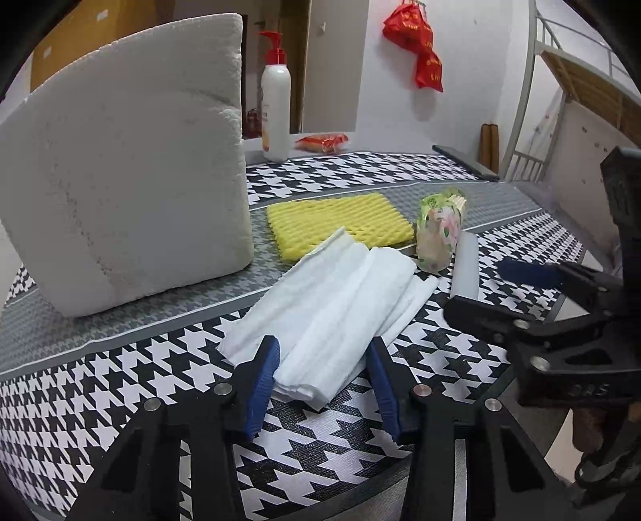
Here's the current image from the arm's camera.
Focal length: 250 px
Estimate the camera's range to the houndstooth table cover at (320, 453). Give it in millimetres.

92 mm.

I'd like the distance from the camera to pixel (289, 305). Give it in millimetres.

140 mm.

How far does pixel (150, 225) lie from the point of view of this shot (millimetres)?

111 mm.

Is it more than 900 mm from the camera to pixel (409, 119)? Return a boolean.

True

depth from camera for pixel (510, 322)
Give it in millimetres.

89 mm.

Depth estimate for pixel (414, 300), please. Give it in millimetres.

153 mm.

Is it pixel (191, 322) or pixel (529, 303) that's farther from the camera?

Pixel (529, 303).

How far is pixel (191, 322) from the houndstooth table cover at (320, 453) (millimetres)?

105 mm.

